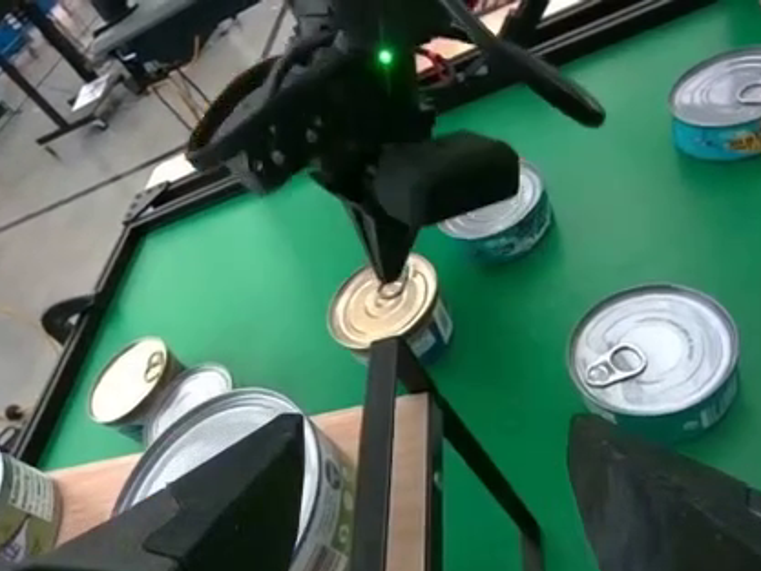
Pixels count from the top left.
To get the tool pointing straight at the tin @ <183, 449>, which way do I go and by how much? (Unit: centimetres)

left 8.2 cm and down 5.5 cm

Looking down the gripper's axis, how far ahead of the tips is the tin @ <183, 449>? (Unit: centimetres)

around 8.6 cm

